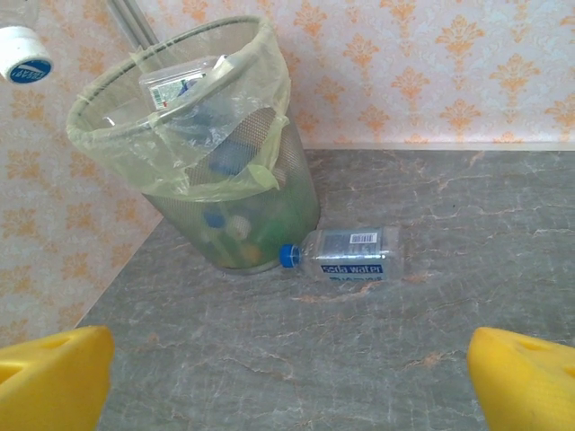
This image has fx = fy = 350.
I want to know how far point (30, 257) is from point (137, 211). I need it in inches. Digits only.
8.3
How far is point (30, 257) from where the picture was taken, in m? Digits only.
0.585
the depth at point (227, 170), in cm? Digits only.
37.2
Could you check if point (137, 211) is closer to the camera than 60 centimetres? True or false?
False.
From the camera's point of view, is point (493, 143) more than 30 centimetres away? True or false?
True.
